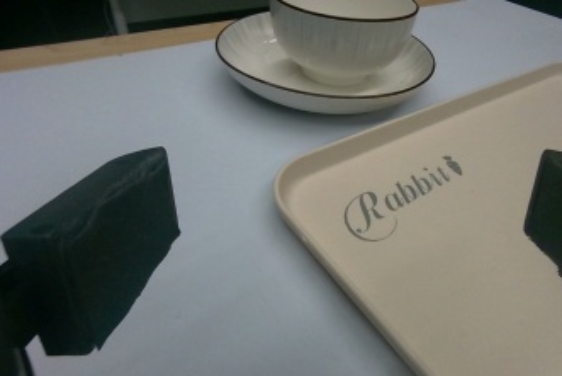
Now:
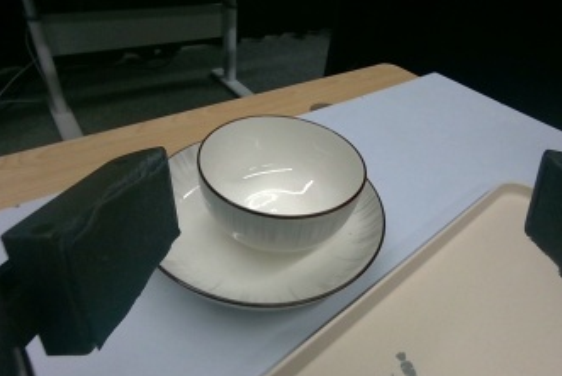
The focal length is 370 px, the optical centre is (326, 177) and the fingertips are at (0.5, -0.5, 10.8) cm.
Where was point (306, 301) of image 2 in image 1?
[361, 97]
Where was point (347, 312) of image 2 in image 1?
[393, 121]
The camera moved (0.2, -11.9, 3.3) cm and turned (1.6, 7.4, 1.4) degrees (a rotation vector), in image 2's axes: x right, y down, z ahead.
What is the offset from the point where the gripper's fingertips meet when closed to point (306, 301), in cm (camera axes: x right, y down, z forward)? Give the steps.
In image 1: (361, 97)
Lens distortion: small
Without the rotation = (361, 97) rotated by (-1.6, -7.4, -1.4) degrees = (311, 108)
Shift in y = 108 - 301 = -193 px
Pixels from centre = 108 - 177 = -69 px
Depth = (focal length · move down - pixels from centre · move ahead) / shift = (370 · (-11.9) - (-69) · 3.3) / (-193) = (-4403 - (-227.7)) / (-193) = -4175.3 / (-193) = 21.6 cm
Right of the camera = (x - centre x) · depth / focal length = (306 - 326) · 21.6 / 370 = -1.2 cm
Down from the camera = (y - centre y) · depth / focal length = (301 - 177) · 21.6 / 370 = 7.2 cm
From the fingertips = (right, down, depth) - fingertips = (-1.2, 7.2, 21.6) - (0.5, -0.5, 10.8) = (-1.7, 7.7, 10.8) cm
Is that point where the fingertips would close? no
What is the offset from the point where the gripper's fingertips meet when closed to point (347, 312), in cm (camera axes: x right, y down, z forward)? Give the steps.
In image 1: (393, 121)
Lens distortion: small
Without the rotation = (393, 121) rotated by (-1.6, -7.4, -1.4) degrees = (343, 131)
Shift in y = 131 - 312 = -181 px
Pixels from centre = 131 - 177 = -46 px
Depth = (focal length · move down - pixels from centre · move ahead) / shift = (370 · (-11.9) - (-46) · 3.3) / (-181) = (-4403 - (-151.8)) / (-181) = -4251.2 / (-181) = 23.5 cm
Right of the camera = (x - centre x) · depth / focal length = (347 - 326) · 23.5 / 370 = 1.3 cm
Down from the camera = (y - centre y) · depth / focal length = (312 - 177) · 23.5 / 370 = 8.6 cm
From the fingertips = (right, down, depth) - fingertips = (1.3, 8.6, 23.5) - (0.5, -0.5, 10.8) = (0.8, 9.1, 12.7) cm
Is that point where the fingertips would close? no
